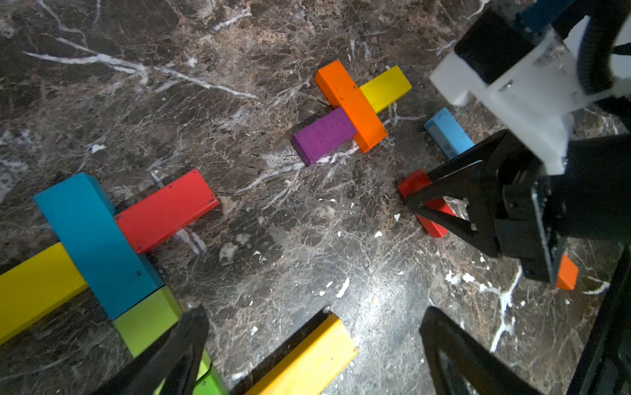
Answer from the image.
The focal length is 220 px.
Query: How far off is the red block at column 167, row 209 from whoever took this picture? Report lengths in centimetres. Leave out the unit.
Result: 15.8
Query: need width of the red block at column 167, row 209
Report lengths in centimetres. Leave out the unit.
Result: 3.1
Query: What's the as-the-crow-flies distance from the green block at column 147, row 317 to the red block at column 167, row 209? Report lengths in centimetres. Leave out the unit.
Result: 6.6
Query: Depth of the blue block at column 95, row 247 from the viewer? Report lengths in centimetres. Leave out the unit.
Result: 14.2
